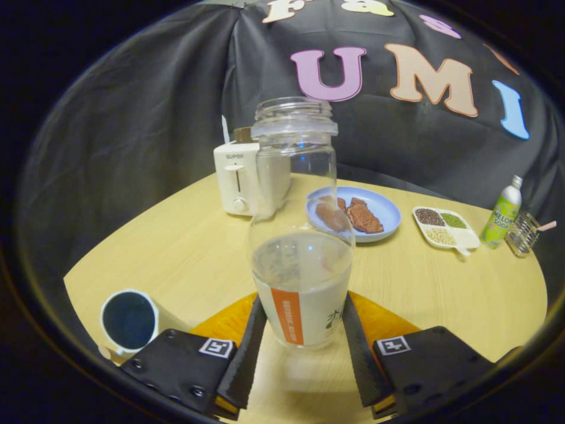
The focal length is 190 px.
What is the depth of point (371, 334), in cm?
8.1
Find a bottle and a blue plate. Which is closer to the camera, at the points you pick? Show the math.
Bottle: pixel (301, 237), depth: about 8.6 cm
Blue plate: pixel (382, 206), depth: about 41.9 cm
Comparison: 8.6 < 41.9
Closer to the camera: bottle
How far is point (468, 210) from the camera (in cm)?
42.9
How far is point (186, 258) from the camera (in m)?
0.291
